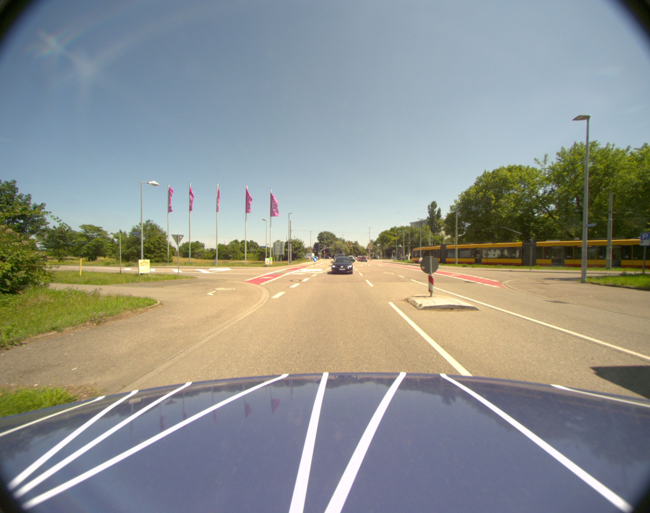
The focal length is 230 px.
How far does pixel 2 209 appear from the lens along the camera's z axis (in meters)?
15.4

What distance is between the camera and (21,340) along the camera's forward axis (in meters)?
4.00

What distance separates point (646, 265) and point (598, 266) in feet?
10.6

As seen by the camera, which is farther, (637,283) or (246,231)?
(246,231)

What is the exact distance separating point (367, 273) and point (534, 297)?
11.7 metres

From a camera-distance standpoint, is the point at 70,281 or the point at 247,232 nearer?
the point at 70,281

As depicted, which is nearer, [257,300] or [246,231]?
[257,300]

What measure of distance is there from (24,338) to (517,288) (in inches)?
687

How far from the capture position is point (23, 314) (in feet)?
18.1

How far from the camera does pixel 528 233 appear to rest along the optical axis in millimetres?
40187

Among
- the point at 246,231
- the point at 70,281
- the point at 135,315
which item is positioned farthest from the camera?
the point at 246,231

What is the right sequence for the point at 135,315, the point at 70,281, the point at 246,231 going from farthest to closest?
1. the point at 246,231
2. the point at 70,281
3. the point at 135,315

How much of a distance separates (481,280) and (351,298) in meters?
11.1

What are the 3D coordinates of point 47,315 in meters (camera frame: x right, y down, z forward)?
(-6.41, 1.29, 5.24)

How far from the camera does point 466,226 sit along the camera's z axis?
167 ft

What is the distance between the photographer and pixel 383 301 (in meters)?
8.27

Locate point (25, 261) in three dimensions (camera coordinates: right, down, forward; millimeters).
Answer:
(-10048, 91, 7624)

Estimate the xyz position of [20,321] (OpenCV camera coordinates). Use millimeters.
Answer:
(-6197, 1257, 4625)

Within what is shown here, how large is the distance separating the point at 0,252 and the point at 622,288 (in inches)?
916

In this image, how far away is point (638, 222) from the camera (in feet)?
108

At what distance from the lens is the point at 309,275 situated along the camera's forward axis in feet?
61.1

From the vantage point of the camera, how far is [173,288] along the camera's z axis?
11.3m

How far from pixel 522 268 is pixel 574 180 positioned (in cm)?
2315
